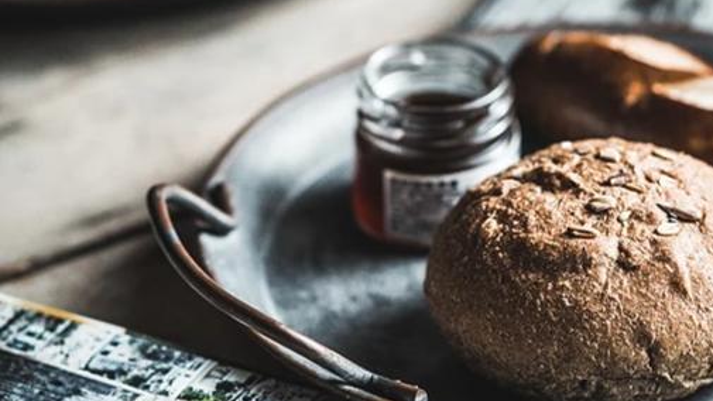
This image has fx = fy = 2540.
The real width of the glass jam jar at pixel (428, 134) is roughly 1.9 inches.
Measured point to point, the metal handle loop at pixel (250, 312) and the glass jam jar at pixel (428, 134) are 3.7 inches apart.
